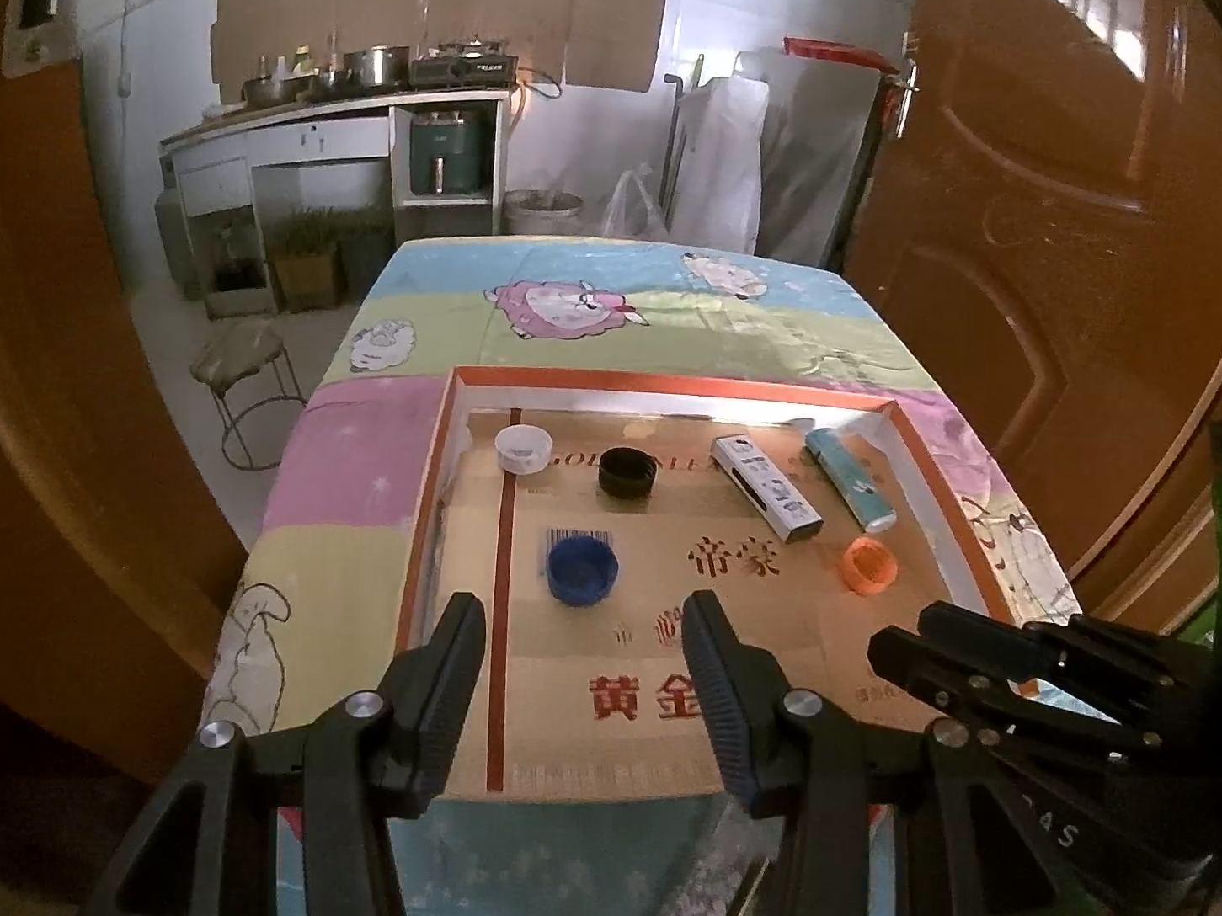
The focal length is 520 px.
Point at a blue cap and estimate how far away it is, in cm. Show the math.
Position in the image: (581, 564)
Opposite edges: (546, 571), (617, 571)
Apparent span = 617 - 546 = 71 px
True span ≈ 3.0 cm
Depth = focal length * true span / apparent span = 520 * 3.0 / 71 = 22.0 cm
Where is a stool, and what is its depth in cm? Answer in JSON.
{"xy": [244, 347], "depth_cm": 98.4}
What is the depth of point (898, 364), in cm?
43.2
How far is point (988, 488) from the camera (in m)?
0.317
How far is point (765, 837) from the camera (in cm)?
14.6
